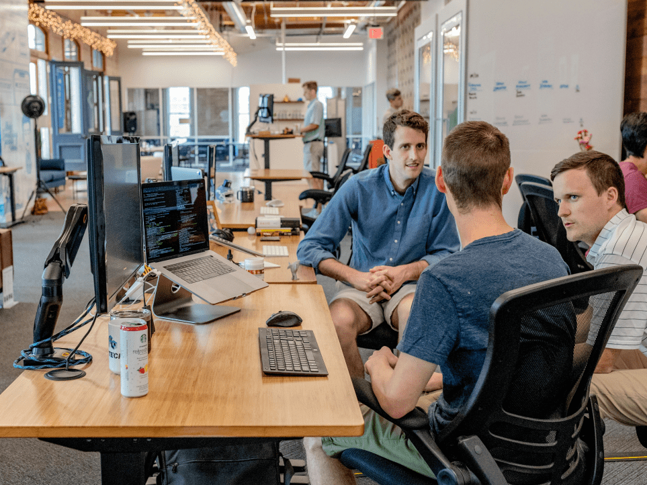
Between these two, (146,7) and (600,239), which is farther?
(146,7)

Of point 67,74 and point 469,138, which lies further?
point 67,74

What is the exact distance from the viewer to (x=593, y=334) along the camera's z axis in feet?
4.21

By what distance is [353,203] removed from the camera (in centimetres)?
273

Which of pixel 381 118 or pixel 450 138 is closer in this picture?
pixel 450 138

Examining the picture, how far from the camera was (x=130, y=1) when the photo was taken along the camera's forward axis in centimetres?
867

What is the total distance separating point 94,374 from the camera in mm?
1462

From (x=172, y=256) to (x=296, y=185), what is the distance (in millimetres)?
5990

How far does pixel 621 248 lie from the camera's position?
184cm

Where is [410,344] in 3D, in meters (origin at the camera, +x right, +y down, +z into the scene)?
(0.17, 0.21, 1.31)

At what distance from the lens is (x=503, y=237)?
1378mm

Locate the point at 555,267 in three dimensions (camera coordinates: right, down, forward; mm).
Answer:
(487, 53, 1370)

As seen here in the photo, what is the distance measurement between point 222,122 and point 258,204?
14111 millimetres

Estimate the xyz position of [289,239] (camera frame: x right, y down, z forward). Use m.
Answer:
(-0.17, -0.02, 3.22)

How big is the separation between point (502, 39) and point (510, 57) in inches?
5.8

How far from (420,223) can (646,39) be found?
10.5ft

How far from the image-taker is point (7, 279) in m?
4.63

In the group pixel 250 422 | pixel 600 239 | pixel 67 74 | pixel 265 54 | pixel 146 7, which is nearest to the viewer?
pixel 250 422

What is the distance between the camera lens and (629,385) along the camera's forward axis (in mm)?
1825

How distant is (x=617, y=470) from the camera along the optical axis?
239 cm

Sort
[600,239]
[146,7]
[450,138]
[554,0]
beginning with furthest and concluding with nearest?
[146,7]
[554,0]
[600,239]
[450,138]

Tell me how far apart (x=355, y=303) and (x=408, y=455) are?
42.0 inches

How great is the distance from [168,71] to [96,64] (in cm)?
230
